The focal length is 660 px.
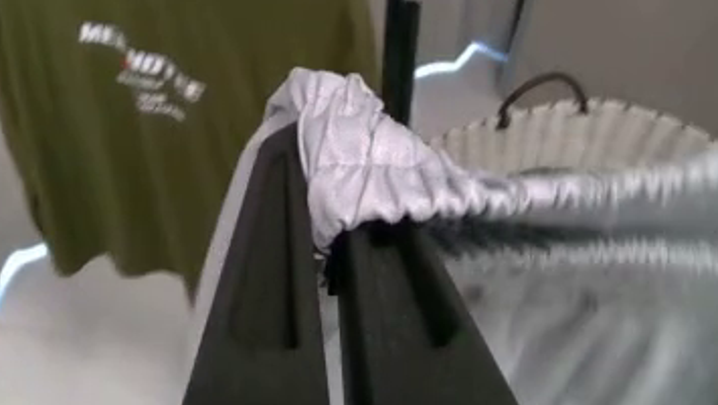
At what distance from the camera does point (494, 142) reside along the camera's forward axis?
3.644 ft

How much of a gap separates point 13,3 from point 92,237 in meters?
0.32

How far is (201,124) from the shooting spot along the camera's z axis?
1.992ft

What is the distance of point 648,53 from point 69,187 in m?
1.36

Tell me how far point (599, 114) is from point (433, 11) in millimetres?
810

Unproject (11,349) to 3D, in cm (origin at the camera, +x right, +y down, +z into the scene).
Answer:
(-69.6, 29.8, 124.9)

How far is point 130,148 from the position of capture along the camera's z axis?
652 millimetres

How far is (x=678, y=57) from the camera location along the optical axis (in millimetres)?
1555

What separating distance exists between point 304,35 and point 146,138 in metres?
0.21

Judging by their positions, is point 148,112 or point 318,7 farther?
point 148,112

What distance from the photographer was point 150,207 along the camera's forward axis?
707 mm

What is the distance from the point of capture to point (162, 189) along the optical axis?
0.68 metres

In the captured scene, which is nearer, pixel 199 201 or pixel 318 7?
pixel 318 7

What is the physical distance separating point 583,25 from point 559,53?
0.10 metres

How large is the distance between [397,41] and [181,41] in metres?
0.30

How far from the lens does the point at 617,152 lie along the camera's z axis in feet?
3.76

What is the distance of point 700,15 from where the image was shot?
1485mm

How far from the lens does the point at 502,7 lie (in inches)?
79.91

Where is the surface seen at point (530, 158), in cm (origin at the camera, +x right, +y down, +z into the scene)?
(28.3, -7.5, 116.5)

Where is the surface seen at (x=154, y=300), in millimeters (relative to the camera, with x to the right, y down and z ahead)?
(-430, 208, 1356)
